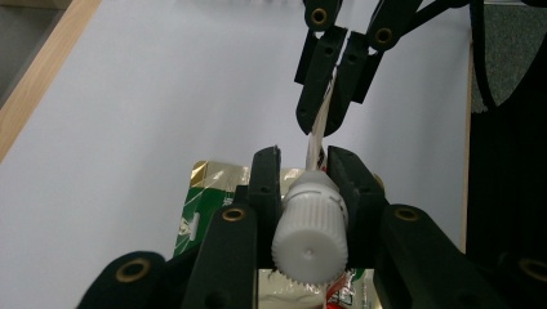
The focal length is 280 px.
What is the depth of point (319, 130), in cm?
10.7
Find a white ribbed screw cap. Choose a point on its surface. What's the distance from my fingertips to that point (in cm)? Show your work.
Where the fingertips would meet: pixel (297, 173), depth ~ 11.4 cm
White ribbed screw cap: pixel (308, 245), depth ~ 7.2 cm
Ahead = object depth - fingertip depth = 7.2 - 11.4 = -4.2 cm
Right of the fingertips ~ 0.0 cm
Down from the fingertips ~ 1.6 cm
Distance = sqrt(ahead**2 + right**2 + down**2) = sqrt((-4.2)**2 + 0.0**2 + 1.6**2) = 4.5 cm
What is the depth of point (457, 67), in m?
0.280
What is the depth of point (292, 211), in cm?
7.9
